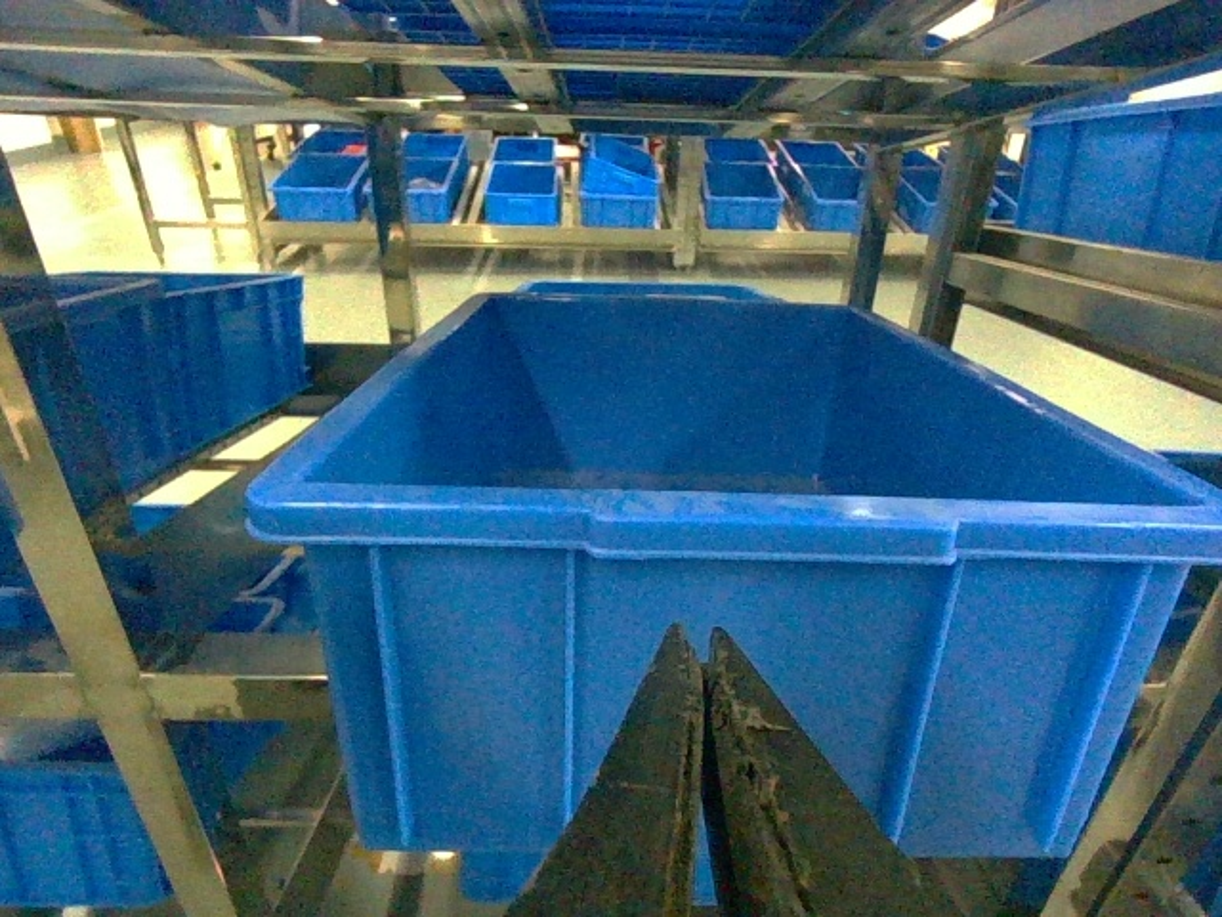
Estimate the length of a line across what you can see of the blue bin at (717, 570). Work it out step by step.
True size: about 30.6 cm
Edge pixels: (309, 568), (1184, 574)
Apparent size = sqrt((1184 - 309)^2 + (574 - 568)^2) = 875 px
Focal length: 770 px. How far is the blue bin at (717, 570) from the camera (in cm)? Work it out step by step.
Depth = focal length * true size / apparent size = 770 * 30.6 / 875 = 26.9 cm
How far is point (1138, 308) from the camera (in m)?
0.661
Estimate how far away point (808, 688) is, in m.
0.280
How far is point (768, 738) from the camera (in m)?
0.076
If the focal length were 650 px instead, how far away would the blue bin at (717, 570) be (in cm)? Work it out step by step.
Depth = focal length * true size / apparent size = 650 * 30.6 / 875 = 22.7 cm
